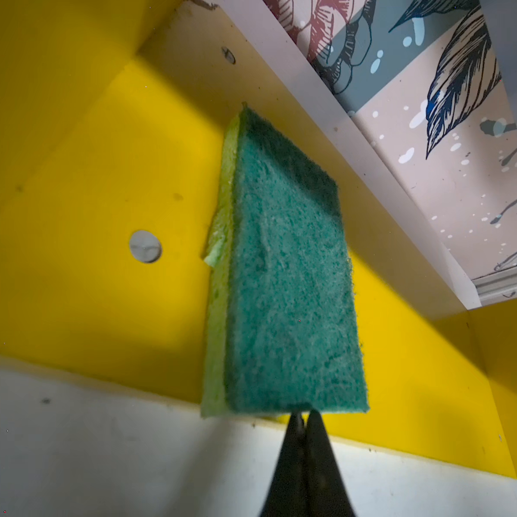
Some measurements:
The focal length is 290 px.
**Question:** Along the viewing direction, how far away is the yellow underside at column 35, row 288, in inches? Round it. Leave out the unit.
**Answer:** 3

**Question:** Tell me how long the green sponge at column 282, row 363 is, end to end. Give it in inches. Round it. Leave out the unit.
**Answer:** 5

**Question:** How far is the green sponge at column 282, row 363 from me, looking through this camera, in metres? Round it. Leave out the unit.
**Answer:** 0.09

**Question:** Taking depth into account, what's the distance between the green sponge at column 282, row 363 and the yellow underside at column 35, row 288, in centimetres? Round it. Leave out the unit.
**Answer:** 7

